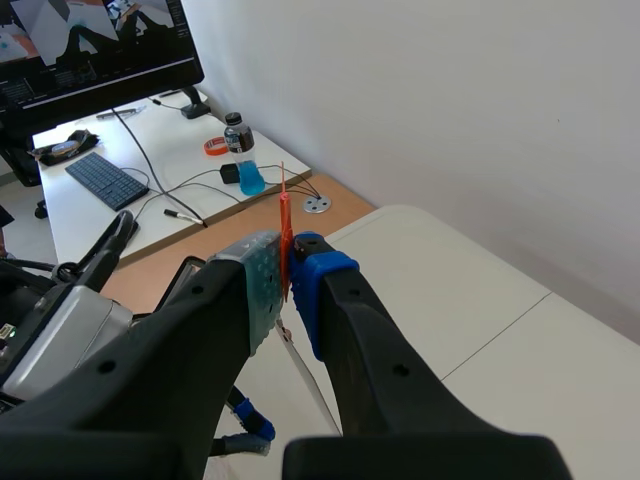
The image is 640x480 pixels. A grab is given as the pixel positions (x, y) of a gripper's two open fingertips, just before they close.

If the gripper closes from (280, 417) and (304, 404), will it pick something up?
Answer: No

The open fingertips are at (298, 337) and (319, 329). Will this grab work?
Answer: No

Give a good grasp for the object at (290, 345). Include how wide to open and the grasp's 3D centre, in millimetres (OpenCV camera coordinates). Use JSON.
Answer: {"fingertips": [[279, 351], [300, 342]], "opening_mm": 26, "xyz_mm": [-42, 126, 454]}

